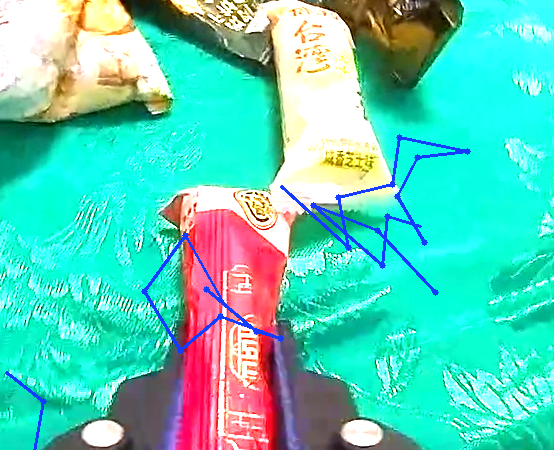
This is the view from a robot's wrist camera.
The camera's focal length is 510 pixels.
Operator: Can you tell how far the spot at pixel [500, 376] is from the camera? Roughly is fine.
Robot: The depth is 14 cm.
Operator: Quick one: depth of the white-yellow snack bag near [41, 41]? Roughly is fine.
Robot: 14 cm or so.
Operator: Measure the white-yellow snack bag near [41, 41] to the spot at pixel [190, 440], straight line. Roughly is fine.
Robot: About 12 cm.
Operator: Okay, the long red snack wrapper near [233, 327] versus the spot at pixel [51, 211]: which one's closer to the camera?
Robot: Pretty sure it's the long red snack wrapper near [233, 327].
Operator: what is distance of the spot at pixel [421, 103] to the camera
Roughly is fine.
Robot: Maybe 20 cm.
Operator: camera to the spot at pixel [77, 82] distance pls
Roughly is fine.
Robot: Roughly 16 cm.
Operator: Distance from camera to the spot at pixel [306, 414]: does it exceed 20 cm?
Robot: no
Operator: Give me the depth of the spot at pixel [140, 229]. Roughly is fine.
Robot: Its depth is about 15 cm.
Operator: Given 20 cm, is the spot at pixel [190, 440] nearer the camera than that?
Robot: yes
